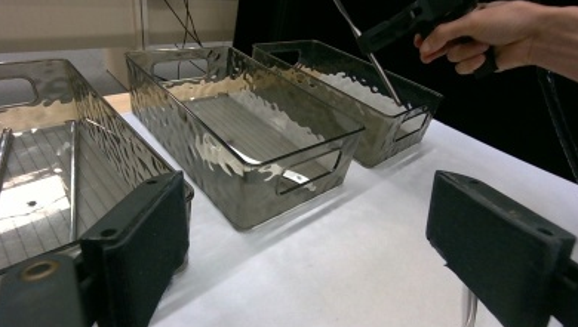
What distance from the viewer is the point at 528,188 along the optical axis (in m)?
0.451

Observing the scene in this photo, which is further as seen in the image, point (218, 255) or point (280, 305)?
point (218, 255)

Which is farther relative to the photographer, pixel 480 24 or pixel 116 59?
pixel 116 59

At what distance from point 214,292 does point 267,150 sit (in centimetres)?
20.4

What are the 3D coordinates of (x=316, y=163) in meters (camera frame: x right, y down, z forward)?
(0.033, 0.000, 0.396)

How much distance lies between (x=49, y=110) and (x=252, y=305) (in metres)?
0.315

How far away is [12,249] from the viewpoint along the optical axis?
231 mm

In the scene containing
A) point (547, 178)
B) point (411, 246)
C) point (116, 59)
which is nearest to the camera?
point (411, 246)

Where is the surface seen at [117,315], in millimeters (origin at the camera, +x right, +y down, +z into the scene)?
(-36, 32, 66)

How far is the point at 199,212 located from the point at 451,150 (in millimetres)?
402

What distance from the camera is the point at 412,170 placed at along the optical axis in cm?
43.2

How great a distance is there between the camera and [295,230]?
30.5 centimetres

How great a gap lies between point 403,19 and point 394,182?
0.187 m

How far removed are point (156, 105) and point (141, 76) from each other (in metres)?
0.041

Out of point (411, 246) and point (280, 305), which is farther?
point (411, 246)

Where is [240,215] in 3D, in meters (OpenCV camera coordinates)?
(-0.042, 0.045, 0.278)

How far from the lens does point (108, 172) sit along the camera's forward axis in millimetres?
315

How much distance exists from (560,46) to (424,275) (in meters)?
0.250

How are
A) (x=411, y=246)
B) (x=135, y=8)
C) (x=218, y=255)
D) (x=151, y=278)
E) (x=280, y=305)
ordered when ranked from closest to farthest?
1. (x=151, y=278)
2. (x=280, y=305)
3. (x=218, y=255)
4. (x=411, y=246)
5. (x=135, y=8)

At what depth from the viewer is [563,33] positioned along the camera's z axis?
0.301 m

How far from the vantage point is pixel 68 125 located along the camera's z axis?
0.367m

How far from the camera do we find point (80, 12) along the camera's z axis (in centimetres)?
125.6

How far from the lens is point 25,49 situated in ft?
4.047
